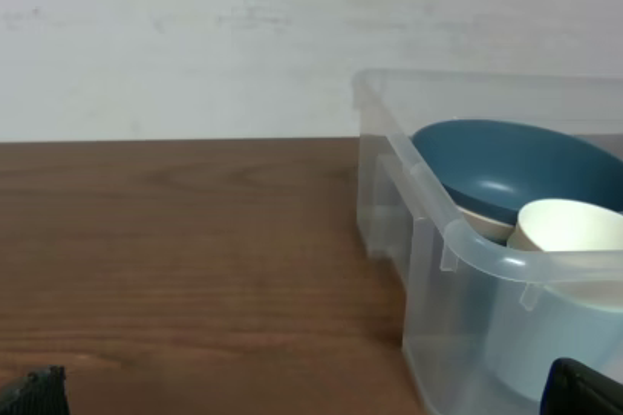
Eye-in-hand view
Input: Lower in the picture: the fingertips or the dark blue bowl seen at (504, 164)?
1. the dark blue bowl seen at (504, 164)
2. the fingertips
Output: 2
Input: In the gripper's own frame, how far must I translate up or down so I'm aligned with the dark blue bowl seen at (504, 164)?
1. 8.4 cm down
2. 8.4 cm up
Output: 1
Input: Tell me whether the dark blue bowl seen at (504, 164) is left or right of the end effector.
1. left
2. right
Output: 2
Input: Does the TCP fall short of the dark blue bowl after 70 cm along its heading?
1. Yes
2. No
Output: 2
